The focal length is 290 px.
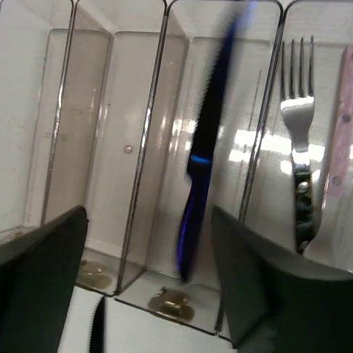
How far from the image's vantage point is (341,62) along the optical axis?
229 millimetres

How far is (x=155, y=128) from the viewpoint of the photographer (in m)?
0.267

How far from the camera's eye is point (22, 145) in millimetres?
316

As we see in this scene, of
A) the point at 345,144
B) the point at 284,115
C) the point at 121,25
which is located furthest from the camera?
the point at 121,25

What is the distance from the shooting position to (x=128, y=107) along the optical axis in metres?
0.280

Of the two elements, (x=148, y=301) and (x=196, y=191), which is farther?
(x=196, y=191)

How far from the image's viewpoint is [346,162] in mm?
219

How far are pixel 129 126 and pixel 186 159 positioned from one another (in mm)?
66

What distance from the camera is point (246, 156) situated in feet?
0.827

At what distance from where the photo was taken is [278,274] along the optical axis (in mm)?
68

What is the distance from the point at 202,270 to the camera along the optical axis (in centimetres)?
26.5

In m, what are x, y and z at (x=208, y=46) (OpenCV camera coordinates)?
(0.028, -0.115, 0.257)

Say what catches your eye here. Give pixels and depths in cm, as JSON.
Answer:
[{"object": "containers", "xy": [66, 110], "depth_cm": 23.8}]

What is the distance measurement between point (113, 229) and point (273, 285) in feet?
0.779

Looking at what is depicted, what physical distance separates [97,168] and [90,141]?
28mm

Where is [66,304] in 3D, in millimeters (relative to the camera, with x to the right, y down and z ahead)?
(-45, 52, 113)

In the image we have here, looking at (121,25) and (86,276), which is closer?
(86,276)

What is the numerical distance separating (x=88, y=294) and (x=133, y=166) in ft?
0.476
